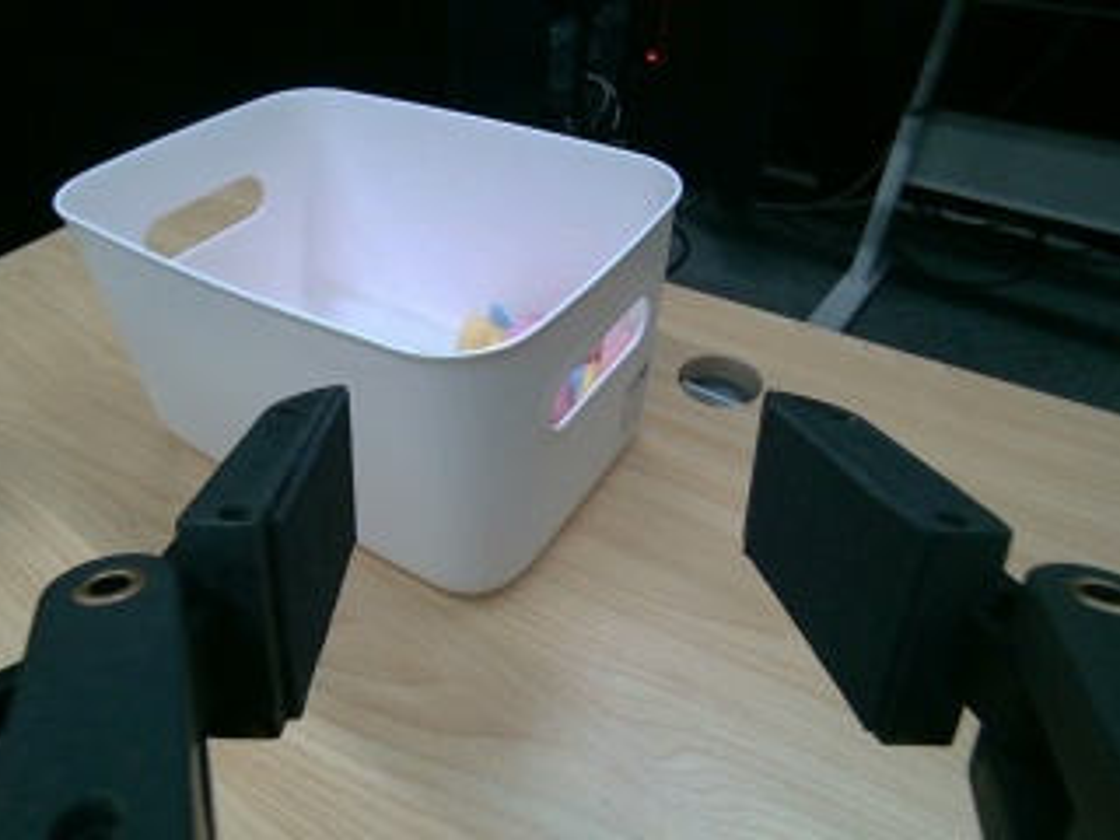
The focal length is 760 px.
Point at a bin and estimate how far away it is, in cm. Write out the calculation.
Position in the image: (544, 526)
Opposite edges: (88, 268), (641, 394)
Size in the image = √((641 − 88)² + (394 − 268)²) = 567 px
True size ≈ 26.4 cm
Depth = focal length × true size / size in the image = 760 × 26.4 / 567 = 35.4 cm
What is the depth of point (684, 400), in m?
0.45
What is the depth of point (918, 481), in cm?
8.0
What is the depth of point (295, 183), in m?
0.46
